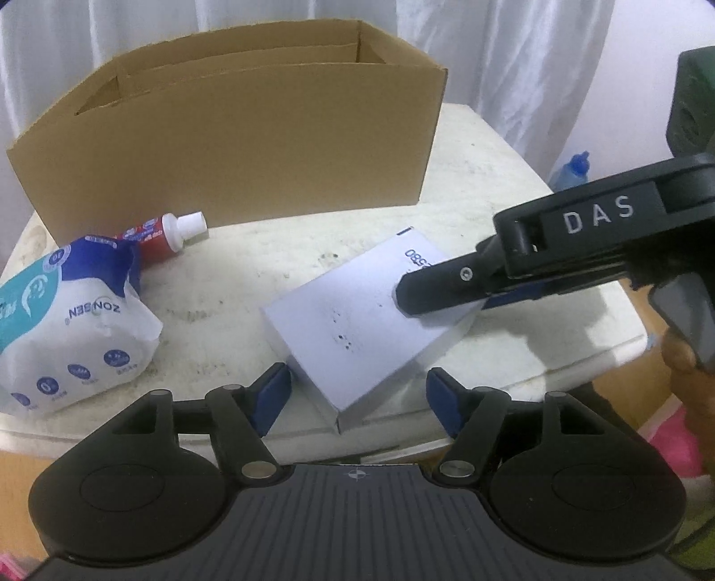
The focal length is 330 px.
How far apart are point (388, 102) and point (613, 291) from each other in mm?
230

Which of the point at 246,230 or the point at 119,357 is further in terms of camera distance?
the point at 246,230

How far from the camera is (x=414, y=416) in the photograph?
0.520 ft

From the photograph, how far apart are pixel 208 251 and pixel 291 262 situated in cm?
6.0

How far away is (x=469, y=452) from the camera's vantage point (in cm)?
6.8

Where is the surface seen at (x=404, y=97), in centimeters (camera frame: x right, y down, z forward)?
(2.8, -12.5, 17.8)

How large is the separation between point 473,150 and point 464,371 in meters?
0.255

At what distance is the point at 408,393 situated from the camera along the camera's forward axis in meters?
0.162

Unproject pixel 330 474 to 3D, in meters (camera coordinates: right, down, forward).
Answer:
(-0.006, 0.034, 0.062)

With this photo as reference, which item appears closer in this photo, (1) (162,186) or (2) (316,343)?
(2) (316,343)

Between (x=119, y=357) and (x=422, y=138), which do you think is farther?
(x=422, y=138)

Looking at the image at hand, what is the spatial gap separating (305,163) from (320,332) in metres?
0.124

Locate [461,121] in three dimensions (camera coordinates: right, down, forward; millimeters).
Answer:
(128, -225, 365)

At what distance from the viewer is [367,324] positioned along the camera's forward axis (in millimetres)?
141

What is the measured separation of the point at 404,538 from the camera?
0.044m

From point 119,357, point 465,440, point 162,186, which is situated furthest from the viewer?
point 162,186

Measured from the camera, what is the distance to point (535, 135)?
25.45 inches

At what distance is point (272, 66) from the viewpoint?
0.476 feet

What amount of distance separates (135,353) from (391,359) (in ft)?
0.389

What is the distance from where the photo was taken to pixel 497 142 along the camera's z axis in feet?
1.120

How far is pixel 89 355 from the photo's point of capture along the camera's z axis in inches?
4.64

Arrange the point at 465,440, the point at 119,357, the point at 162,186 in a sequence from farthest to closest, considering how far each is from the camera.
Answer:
the point at 162,186 → the point at 119,357 → the point at 465,440

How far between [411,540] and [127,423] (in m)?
0.078
